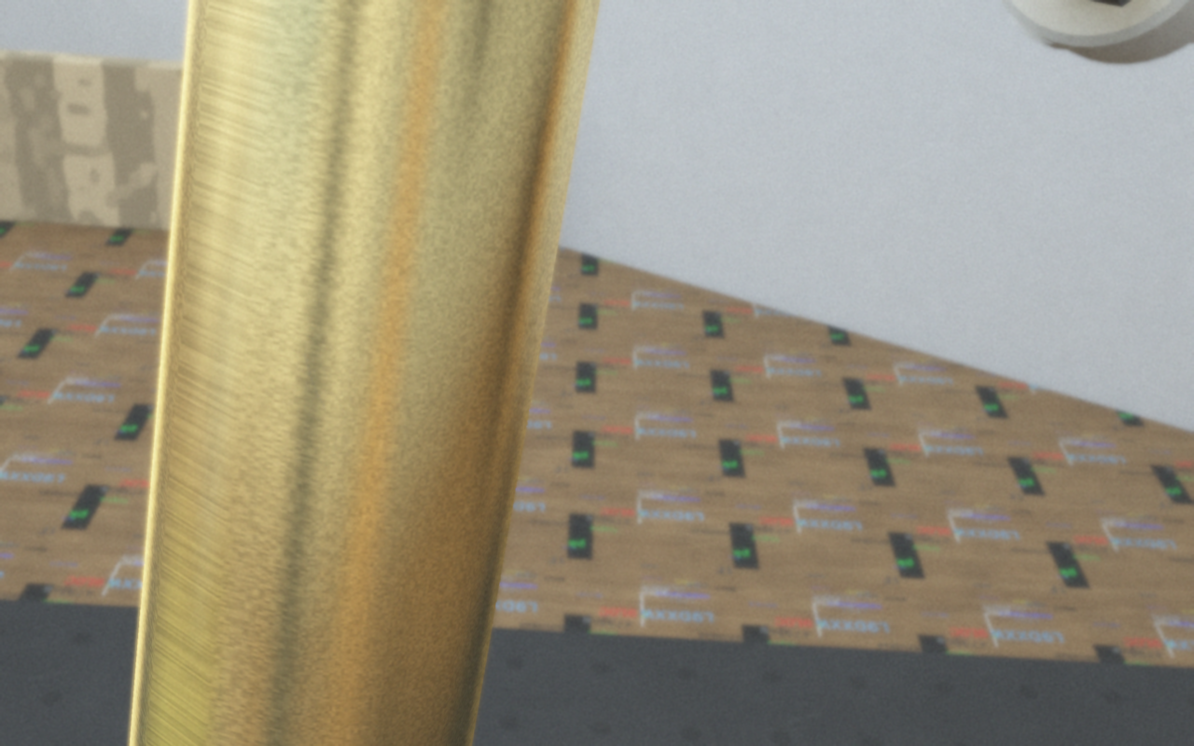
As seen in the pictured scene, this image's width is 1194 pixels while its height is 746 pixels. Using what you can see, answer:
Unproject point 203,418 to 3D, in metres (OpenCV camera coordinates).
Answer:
(-0.045, 0.005, 0.160)

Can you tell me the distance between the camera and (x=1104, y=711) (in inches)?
28.63

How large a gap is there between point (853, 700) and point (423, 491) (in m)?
0.600

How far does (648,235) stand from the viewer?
9.447ft

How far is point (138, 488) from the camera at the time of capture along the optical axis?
211.5cm

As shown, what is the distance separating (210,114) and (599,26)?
267.4 cm

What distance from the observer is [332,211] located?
148 millimetres

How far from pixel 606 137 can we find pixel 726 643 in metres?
2.173

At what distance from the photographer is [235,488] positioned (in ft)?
0.523

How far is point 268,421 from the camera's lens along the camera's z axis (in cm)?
15.6

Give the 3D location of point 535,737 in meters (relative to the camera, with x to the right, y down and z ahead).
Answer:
(-0.030, 0.177, 0.684)

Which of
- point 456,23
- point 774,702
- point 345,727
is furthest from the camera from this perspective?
point 774,702

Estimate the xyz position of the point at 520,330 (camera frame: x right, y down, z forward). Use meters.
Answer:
(-0.009, -0.005, 0.165)

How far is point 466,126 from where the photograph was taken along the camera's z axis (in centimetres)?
14.7

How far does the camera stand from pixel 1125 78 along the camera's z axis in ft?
7.538

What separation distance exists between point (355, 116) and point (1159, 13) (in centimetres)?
35.6

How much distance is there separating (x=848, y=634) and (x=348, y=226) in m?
1.848

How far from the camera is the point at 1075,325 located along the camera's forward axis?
250.4 centimetres

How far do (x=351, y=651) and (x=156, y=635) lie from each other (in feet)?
0.086

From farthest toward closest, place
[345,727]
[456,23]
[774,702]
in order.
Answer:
[774,702]
[345,727]
[456,23]

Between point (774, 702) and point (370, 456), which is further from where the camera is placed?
point (774, 702)

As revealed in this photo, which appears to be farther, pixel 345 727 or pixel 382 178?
pixel 345 727

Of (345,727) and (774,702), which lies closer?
(345,727)
